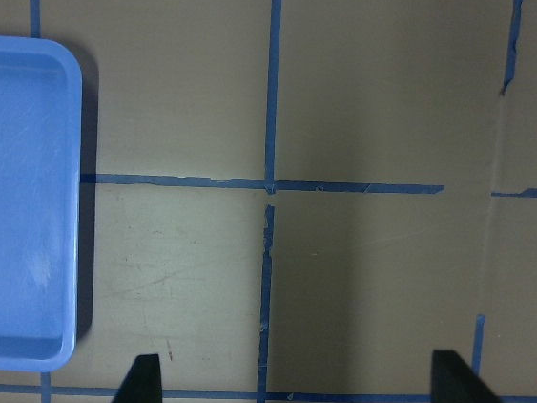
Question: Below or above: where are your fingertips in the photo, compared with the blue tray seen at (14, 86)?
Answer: below

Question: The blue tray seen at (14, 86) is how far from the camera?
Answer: 444 millimeters

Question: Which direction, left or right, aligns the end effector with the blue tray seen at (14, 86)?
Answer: left

